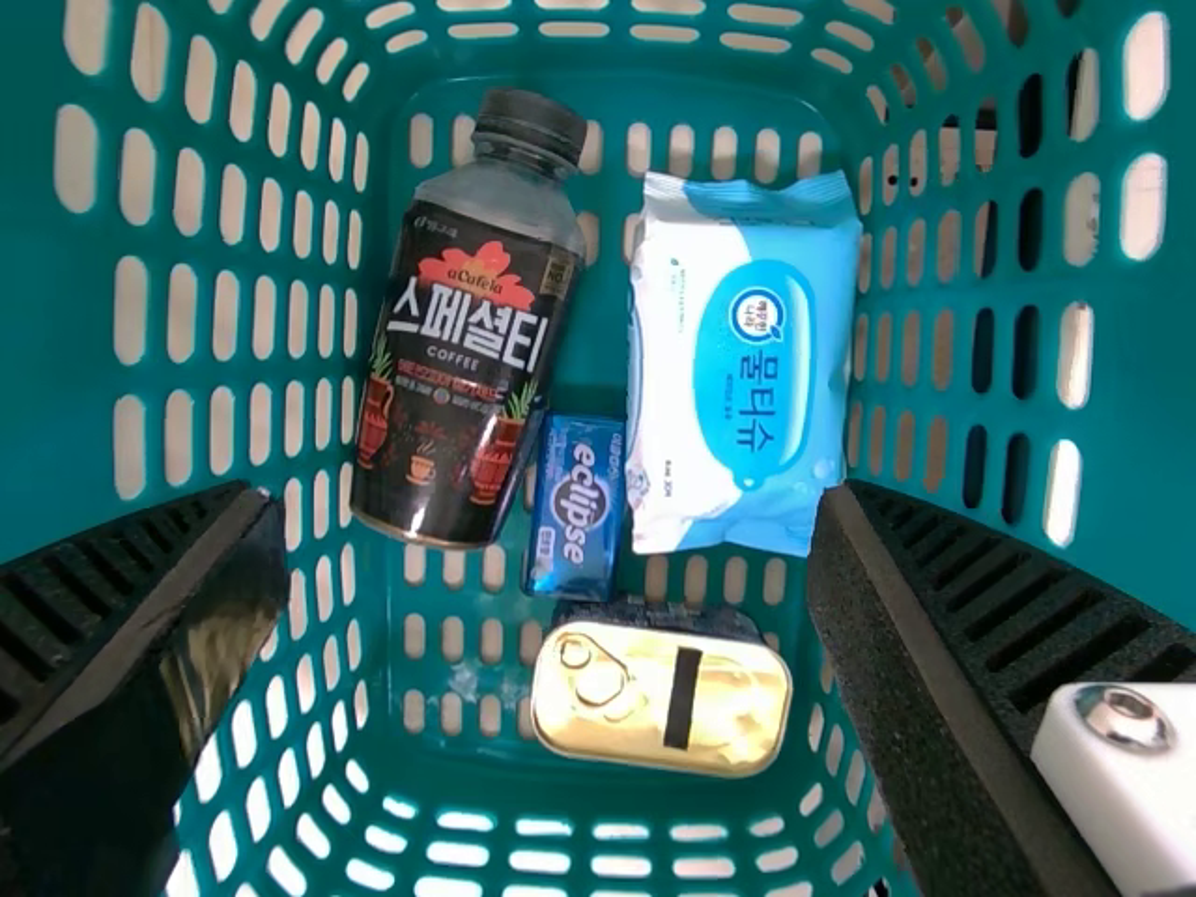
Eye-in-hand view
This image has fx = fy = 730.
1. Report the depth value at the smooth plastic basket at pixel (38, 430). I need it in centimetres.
Close to 15.1 centimetres.
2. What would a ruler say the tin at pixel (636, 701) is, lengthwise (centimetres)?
10.0 centimetres, roughly.
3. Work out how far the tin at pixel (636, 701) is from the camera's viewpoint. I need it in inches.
The camera is 11.2 inches from the tin at pixel (636, 701).
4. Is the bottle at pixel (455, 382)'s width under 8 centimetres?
Yes.
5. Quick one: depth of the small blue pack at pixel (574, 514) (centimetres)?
About 30.1 centimetres from the camera.
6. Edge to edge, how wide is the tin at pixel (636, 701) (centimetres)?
About 6.2 centimetres.
